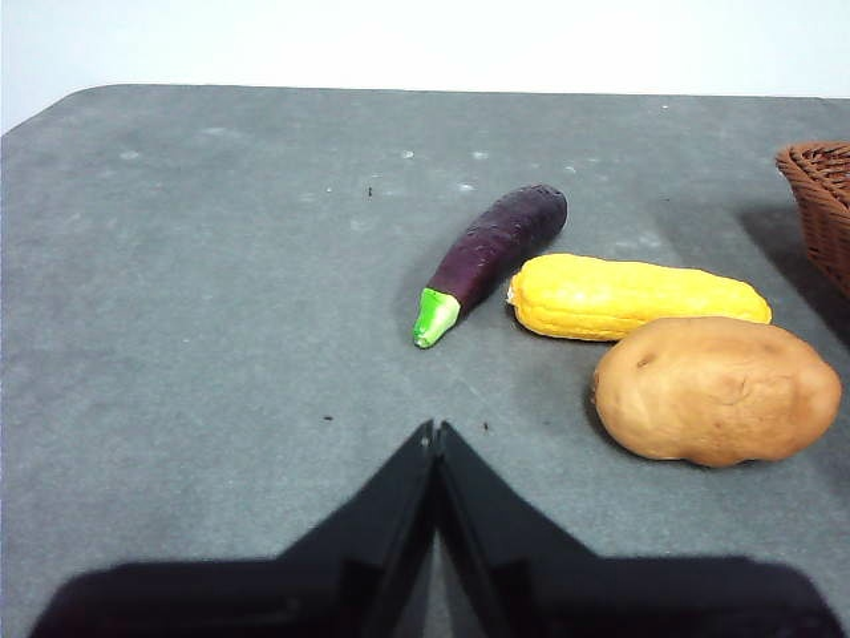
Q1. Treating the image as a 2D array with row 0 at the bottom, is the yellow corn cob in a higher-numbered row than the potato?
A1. Yes.

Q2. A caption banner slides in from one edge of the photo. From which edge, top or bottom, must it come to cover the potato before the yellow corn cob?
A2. Bottom.

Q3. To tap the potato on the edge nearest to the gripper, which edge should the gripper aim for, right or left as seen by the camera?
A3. Left.

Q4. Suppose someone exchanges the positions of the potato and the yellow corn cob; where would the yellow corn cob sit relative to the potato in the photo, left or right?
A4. Right.

